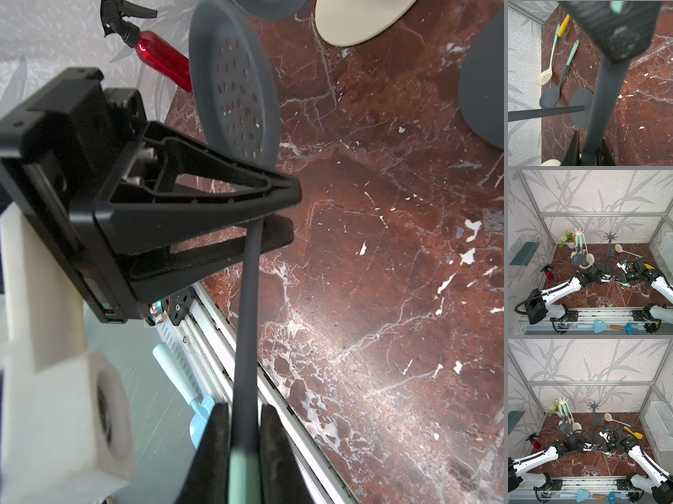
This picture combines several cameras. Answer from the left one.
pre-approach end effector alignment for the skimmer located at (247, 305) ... 0.1 centimeters to the right; 2.4 centimeters up
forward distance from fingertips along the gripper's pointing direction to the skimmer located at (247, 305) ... 2.5 centimeters
